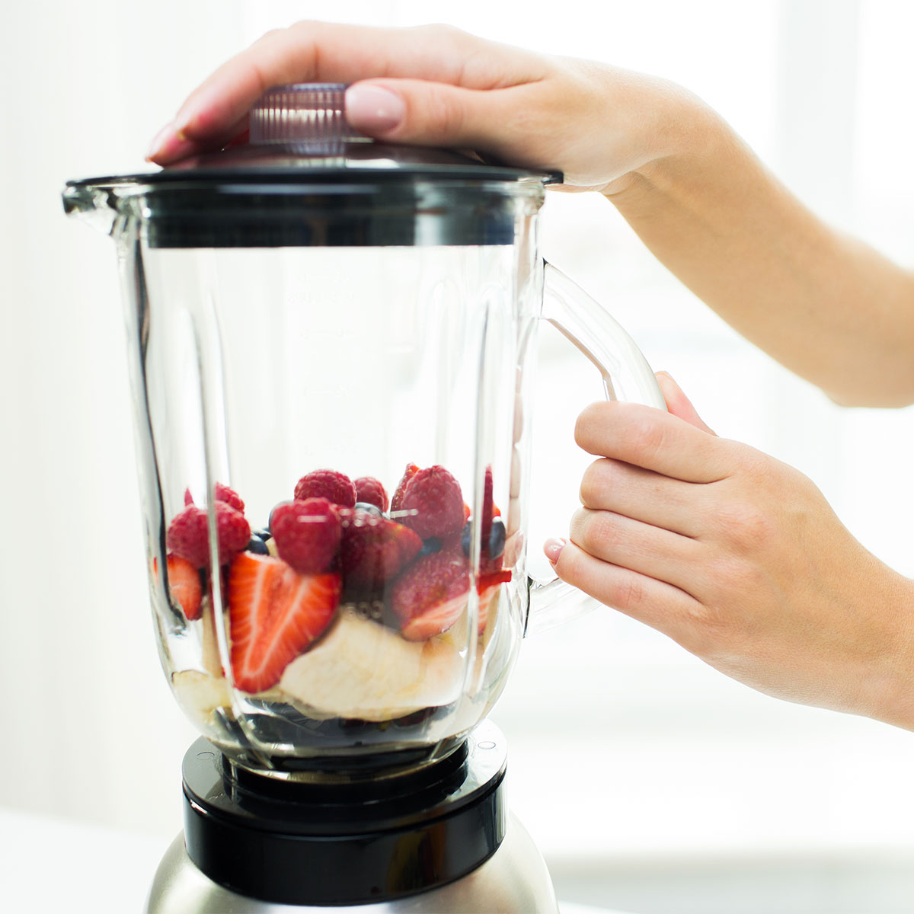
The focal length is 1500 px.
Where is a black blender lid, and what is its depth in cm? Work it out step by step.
Position in the image: (315, 189)
Endpoints: (67, 186), (560, 178)
Apparent size = √((560 − 67)² + (186 − 178)²) = 493 px
Real size ≈ 15.5 cm
Depth = focal length × real size ÷ apparent size = 1500 × 15.5 ÷ 493 = 47.2 cm
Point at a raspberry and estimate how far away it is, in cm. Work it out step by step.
Position in the image: (198, 534)
Endpoints: (165, 539), (250, 528)
Apparent size = √((250 − 165)² + (539 − 528)²) = 86 px
Real size ≈ 2.9 cm
Depth = focal length × real size ÷ apparent size = 1500 × 2.9 ÷ 86 = 50.6 cm
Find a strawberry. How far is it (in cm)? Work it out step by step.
Position in the image: (273, 616)
Endpoints: (244, 689), (293, 570)
Apparent size = √((293 − 244)² + (689 − 570)²) = 129 px
Real size ≈ 4.2 cm
Depth = focal length × real size ÷ apparent size = 1500 × 4.2 ÷ 129 = 48.8 cm
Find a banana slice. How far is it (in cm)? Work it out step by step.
Position in the image: (373, 672)
Endpoints: (283, 672), (462, 672)
Apparent size = 462 − 283 = 179 px
Real size ≈ 5.9 cm
Depth = focal length × real size ÷ apparent size = 1500 × 5.9 ÷ 179 = 49.4 cm
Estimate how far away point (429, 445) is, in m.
0.52
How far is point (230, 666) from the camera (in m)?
0.51
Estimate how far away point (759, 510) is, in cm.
55.9
